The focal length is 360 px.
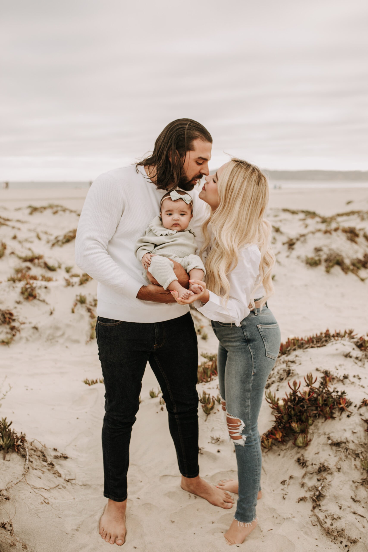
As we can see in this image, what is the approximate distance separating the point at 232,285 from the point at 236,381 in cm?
74

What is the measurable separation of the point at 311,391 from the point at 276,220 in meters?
13.6

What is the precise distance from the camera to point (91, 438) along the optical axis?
4.22m

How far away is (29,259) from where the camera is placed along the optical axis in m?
9.59

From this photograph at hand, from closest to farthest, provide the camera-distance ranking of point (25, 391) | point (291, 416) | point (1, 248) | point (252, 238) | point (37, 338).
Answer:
point (252, 238) < point (291, 416) < point (25, 391) < point (37, 338) < point (1, 248)

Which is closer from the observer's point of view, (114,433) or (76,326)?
(114,433)

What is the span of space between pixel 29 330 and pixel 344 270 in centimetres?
857

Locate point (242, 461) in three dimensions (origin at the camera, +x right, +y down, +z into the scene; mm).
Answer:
(463, 1462, 2861)

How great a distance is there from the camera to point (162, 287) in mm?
2555

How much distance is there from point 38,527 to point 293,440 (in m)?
2.50

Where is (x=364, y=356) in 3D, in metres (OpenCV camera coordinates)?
(2.32, 1.04, 4.65)

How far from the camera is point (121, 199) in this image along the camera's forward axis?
263 cm

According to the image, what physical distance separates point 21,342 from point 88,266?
4748mm

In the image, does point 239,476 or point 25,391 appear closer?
point 239,476

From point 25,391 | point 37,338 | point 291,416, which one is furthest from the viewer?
point 37,338

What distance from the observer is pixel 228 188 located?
2.68 metres

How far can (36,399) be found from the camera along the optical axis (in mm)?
4766

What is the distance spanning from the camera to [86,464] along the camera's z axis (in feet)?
12.5

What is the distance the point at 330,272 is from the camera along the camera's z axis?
35.1 ft

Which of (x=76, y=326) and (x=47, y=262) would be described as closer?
(x=76, y=326)

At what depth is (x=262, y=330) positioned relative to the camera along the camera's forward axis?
2.79 meters

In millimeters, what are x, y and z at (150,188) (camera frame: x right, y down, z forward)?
(-258, -672, 2785)

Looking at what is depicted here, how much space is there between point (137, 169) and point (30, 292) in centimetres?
552
